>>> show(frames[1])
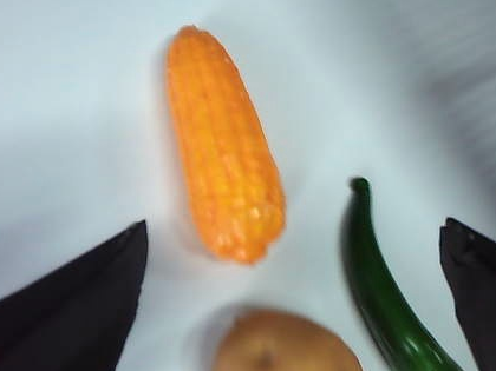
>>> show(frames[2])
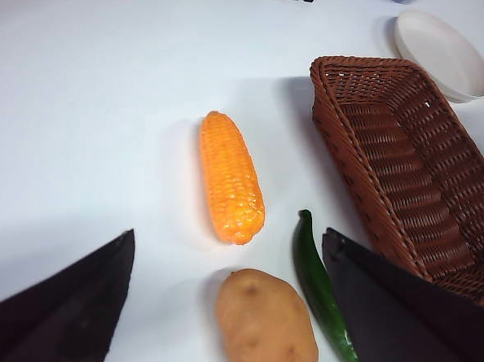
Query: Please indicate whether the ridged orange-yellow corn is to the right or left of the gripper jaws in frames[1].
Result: left
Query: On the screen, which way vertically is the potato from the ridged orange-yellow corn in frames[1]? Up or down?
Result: down
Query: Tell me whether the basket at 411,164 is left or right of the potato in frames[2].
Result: right
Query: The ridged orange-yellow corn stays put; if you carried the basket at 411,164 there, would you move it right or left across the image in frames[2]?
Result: left
